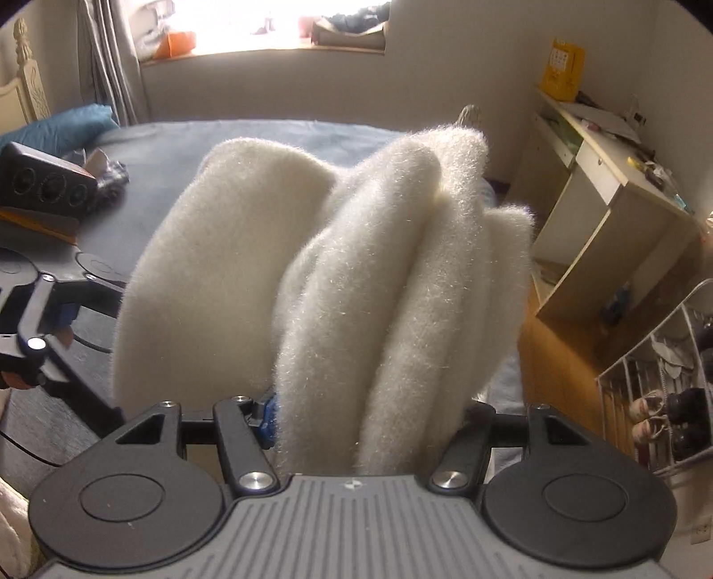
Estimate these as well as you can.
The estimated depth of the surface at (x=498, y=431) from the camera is 3.1 in.
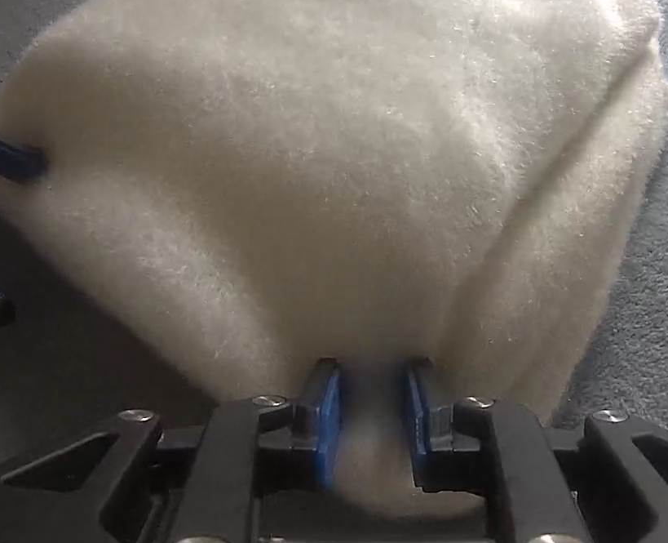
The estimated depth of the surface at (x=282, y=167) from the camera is 6.0 in.
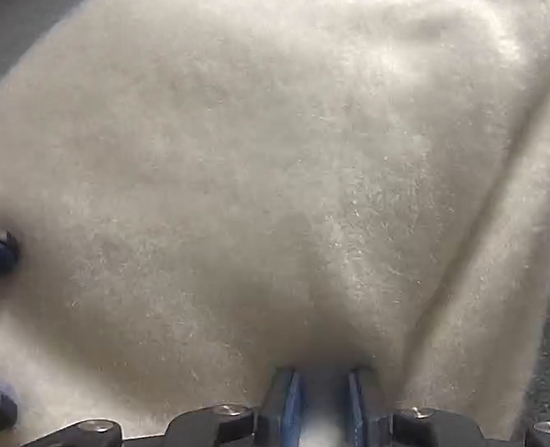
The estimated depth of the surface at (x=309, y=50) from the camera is 7.9 in.
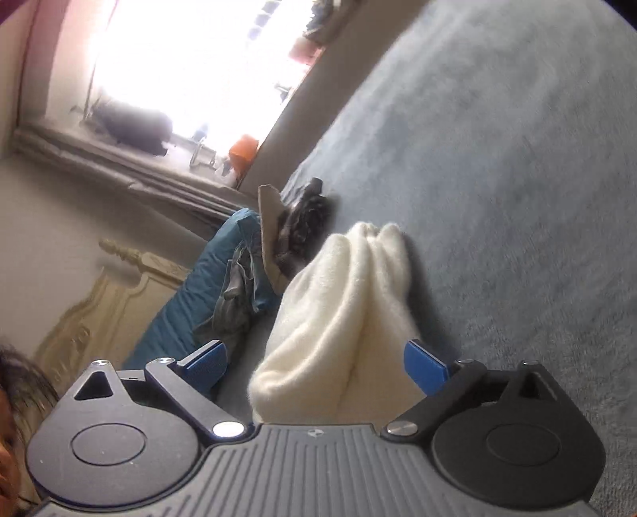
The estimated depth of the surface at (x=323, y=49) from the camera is 47.2 in.
